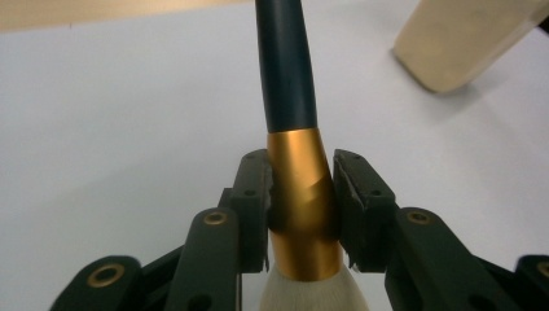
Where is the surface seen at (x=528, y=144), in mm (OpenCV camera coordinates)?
(263, -12, 288)

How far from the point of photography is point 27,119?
18.9cm

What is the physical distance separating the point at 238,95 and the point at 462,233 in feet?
0.691

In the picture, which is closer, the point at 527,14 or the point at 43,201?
the point at 43,201

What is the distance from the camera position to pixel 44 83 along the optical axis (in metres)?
0.205

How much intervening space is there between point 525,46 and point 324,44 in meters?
0.316

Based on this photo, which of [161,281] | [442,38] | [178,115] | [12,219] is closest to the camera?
[161,281]

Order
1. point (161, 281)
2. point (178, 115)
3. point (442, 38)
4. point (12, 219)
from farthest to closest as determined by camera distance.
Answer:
point (442, 38), point (178, 115), point (12, 219), point (161, 281)

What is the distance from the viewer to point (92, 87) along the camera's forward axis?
21.2 cm

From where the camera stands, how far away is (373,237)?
2.51 inches

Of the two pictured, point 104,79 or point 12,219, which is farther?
point 104,79

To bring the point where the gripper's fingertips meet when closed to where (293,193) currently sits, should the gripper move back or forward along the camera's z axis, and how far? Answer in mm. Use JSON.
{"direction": "back", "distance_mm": 35}

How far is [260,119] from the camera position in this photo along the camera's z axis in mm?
231

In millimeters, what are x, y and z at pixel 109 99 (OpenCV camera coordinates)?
(-125, -43, 210)

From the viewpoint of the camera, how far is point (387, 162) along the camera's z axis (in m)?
0.237

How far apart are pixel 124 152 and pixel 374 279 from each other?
0.617 ft

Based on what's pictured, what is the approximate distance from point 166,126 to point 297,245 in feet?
0.540

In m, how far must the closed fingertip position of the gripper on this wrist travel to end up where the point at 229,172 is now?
0.097

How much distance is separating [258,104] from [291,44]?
164mm

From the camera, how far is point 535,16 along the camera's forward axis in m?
0.224

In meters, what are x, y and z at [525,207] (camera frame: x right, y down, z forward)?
(0.219, 0.045, 0.244)

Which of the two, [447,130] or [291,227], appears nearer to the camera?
[291,227]

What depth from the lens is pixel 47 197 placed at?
16.7cm

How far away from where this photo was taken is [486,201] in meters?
0.238

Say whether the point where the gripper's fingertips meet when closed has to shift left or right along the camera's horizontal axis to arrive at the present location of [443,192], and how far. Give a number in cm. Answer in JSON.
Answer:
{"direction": "right", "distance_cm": 13.1}

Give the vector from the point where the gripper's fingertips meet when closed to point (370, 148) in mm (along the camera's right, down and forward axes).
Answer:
(72, -14, 127)

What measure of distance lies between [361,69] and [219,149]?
7.00 inches
